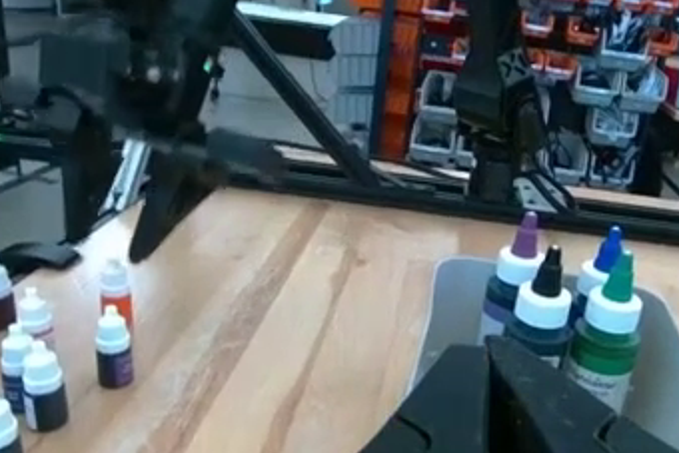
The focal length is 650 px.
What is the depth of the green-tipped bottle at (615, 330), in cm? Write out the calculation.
Physical size ≈ 3.1 cm
Edge pixels: (580, 319), (637, 337)
Apparent size = sqrt((637 - 580)^2 + (337 - 319)^2) = 60 px
Distance from the camera = focal length * physical size / apparent size = 650 * 3.1 / 60 = 33.6 cm
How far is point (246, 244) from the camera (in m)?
0.580
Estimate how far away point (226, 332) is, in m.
0.443
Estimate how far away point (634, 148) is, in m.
2.282
